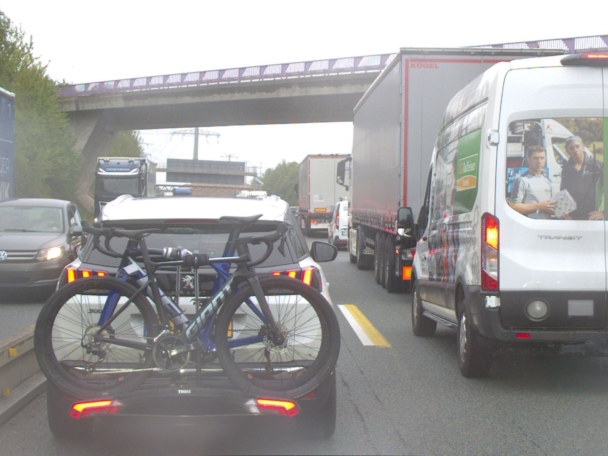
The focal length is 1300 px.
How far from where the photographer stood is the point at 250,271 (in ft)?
22.8

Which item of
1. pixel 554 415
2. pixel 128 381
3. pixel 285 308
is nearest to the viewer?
pixel 128 381

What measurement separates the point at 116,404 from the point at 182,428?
1.21 ft

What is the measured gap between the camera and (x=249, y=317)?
739 centimetres

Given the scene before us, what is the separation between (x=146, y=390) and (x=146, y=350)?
1.70 feet

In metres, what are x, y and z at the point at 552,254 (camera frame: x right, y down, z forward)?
(1.99, 0.21, 10.42)

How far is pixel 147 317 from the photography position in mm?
6936

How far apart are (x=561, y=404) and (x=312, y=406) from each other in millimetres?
3984

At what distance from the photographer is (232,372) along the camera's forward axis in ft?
22.8

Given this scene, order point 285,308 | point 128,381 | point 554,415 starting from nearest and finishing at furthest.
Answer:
point 128,381
point 285,308
point 554,415

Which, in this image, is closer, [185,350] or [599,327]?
[185,350]

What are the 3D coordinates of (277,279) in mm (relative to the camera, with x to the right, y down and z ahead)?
(-140, 279, 7060)

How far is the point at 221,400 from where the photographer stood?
690cm

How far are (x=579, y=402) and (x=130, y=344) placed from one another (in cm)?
459

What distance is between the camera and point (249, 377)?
22.8 ft

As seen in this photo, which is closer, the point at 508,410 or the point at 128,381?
the point at 128,381

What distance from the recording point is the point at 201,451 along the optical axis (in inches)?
270

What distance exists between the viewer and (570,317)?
10.3 m

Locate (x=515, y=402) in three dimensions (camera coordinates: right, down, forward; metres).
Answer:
(1.69, 1.38, 10.39)

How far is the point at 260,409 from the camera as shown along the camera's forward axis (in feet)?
22.8

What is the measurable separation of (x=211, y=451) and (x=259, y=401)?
0.37 metres

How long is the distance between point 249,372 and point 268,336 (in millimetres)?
228

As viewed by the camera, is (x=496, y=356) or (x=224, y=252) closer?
(x=224, y=252)
